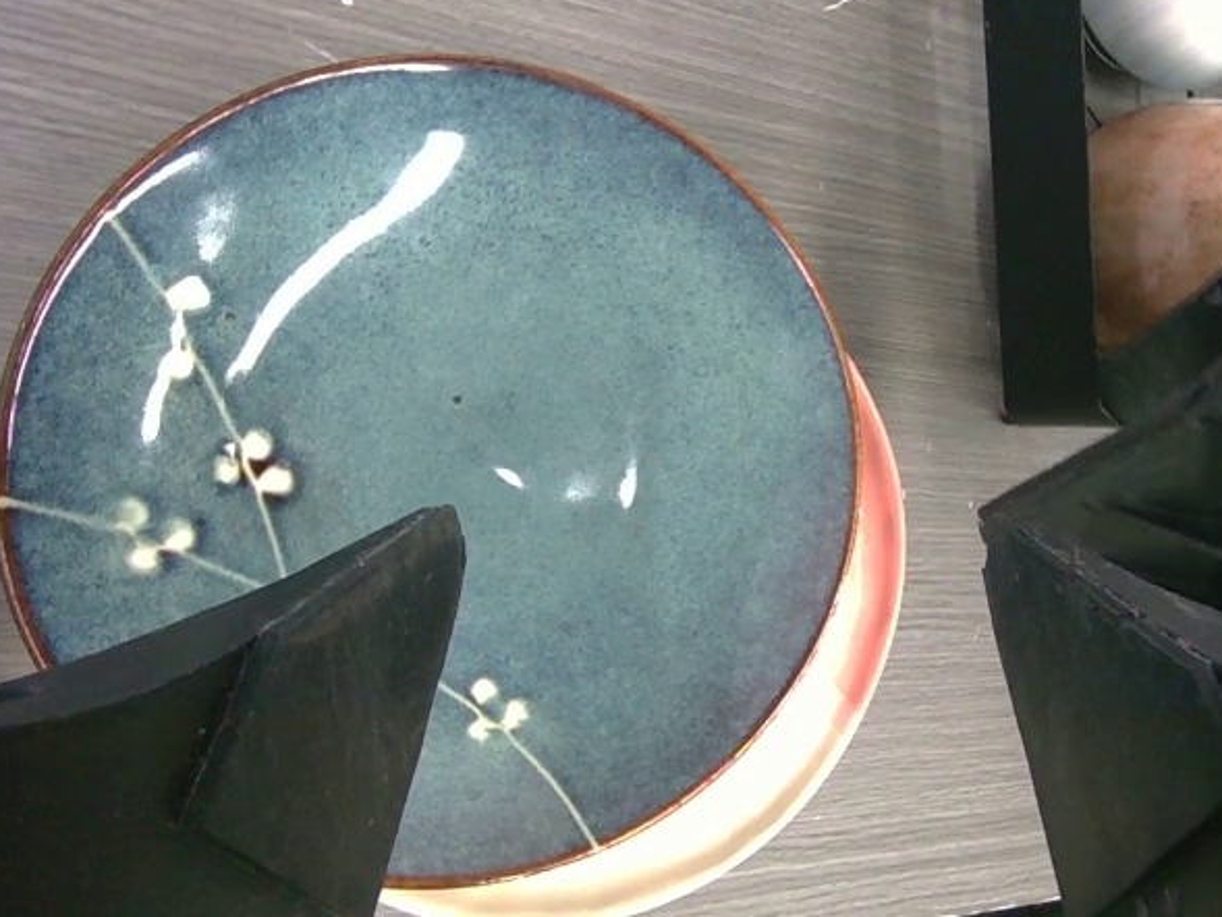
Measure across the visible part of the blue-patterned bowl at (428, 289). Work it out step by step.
Real size: about 20.9 cm
Opposite edges: (83, 224), (798, 670)
Size in pixels = sqrt((798 - 83)^2 + (670 - 224)^2) = 843 px
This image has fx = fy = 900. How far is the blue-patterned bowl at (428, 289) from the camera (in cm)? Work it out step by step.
Distance from the camera = focal length * real size / size in pixels = 900 * 20.9 / 843 = 22.3 cm
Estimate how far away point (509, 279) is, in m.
0.250
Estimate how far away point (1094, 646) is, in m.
0.104
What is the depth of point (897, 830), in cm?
36.0
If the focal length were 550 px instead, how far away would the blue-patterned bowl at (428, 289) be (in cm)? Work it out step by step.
Distance from the camera = focal length * real size / size in pixels = 550 * 20.9 / 843 = 13.6 cm
